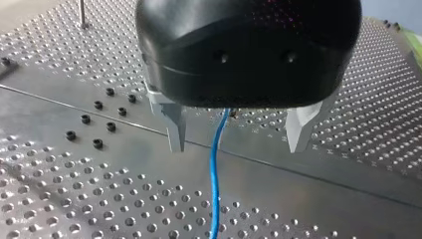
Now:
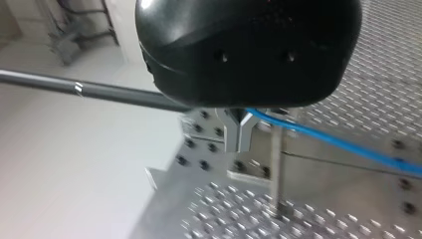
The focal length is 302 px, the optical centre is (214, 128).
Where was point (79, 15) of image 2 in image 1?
out of view
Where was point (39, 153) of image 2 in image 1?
out of view
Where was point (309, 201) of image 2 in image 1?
out of view
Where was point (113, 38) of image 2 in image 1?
out of view
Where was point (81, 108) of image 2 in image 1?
out of view
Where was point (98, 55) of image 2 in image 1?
out of view
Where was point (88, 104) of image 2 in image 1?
out of view
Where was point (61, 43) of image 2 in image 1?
out of view
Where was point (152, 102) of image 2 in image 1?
out of view
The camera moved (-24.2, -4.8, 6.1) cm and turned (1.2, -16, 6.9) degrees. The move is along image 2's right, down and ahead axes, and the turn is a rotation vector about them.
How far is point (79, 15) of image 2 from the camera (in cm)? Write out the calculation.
In image 1: out of view, so can't triangulate
Estimated depth ~ 206.0 cm
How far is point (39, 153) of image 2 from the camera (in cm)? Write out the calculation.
In image 1: out of view, so can't triangulate
Estimated depth ~ 145.0 cm
